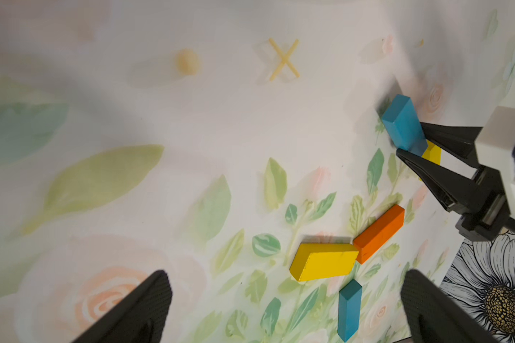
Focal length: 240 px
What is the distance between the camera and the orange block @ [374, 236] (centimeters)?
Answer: Looks like 28.9 centimeters.
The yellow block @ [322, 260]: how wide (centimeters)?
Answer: Looks like 3.5 centimeters.
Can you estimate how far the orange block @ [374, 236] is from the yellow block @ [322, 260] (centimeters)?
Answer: I get 8.7 centimeters.
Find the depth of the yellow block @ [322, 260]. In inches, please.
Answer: Depth: 9.3 inches.
